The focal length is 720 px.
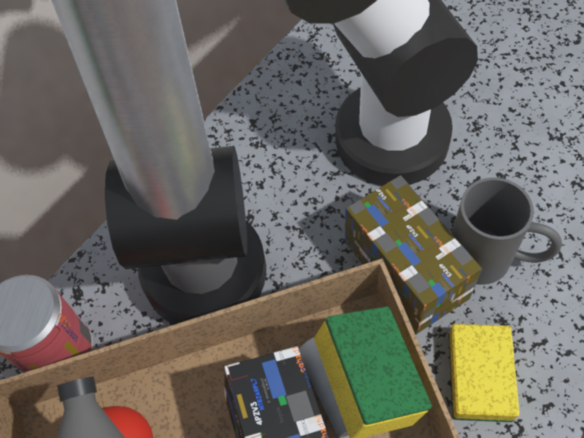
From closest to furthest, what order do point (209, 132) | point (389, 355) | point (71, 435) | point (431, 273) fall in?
point (71, 435) → point (389, 355) → point (431, 273) → point (209, 132)

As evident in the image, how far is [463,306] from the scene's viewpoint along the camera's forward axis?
2.412 feet

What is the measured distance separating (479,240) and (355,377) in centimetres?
18.2

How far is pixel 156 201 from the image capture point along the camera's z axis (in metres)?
0.580

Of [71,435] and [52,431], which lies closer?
[71,435]

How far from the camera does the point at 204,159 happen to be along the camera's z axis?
575 mm

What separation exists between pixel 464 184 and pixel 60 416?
1.610 ft

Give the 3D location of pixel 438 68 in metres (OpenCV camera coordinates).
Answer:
(0.135, -0.138, 0.661)

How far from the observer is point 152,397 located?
0.704 m

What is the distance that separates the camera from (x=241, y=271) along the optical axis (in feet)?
2.395

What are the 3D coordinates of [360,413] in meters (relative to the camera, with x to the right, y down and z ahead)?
(0.055, 0.158, 0.581)

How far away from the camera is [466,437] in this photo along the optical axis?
672 mm

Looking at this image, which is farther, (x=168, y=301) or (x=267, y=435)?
(x=168, y=301)

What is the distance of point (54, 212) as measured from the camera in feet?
4.300

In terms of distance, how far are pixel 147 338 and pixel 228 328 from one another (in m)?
0.081

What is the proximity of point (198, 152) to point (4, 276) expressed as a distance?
2.839 ft

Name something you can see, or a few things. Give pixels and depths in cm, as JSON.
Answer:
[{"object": "mug", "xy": [499, 218], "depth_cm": 74.2}, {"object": "box", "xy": [412, 251], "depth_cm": 68.6}, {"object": "sponge", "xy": [371, 372], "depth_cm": 60.2}]

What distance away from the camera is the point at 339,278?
26.82 inches
